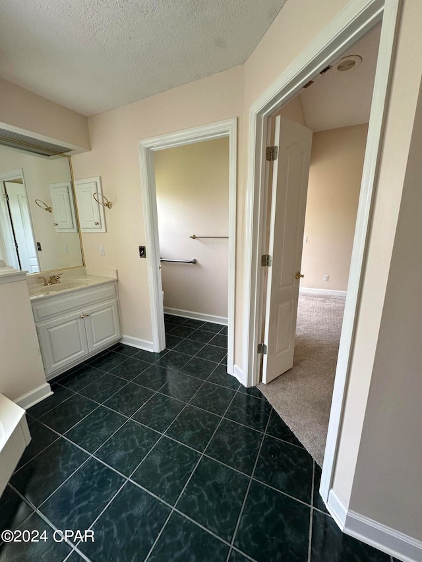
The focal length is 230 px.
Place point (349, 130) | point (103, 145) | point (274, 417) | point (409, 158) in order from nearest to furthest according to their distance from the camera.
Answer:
point (409, 158) → point (274, 417) → point (103, 145) → point (349, 130)

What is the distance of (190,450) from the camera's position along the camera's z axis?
4.74 ft

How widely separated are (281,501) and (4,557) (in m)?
1.25

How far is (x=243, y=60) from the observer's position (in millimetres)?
1641

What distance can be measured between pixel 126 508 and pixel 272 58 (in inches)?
99.7

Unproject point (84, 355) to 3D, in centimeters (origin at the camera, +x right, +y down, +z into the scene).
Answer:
(-129, 76, 237)

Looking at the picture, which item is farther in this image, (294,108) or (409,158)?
(294,108)

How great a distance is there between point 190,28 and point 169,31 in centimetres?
13

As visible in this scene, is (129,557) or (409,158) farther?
(129,557)

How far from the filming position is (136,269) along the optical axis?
2.48 metres

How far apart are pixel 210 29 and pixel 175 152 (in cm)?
186

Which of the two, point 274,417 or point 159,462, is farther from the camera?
point 274,417

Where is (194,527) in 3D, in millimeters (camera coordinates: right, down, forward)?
(-78, 1148, 1076)

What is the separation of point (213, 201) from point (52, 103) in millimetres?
1841

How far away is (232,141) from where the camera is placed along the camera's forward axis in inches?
70.6

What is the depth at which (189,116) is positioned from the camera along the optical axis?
192cm

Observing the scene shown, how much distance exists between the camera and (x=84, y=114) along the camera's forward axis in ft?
7.73

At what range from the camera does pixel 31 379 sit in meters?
1.83

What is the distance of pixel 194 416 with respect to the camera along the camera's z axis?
5.62ft

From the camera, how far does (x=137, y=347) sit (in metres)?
2.71

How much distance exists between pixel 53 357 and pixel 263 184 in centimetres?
231

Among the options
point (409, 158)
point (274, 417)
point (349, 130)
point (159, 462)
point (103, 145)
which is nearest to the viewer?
point (409, 158)

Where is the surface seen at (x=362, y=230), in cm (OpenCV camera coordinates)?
(56, -18, 85)
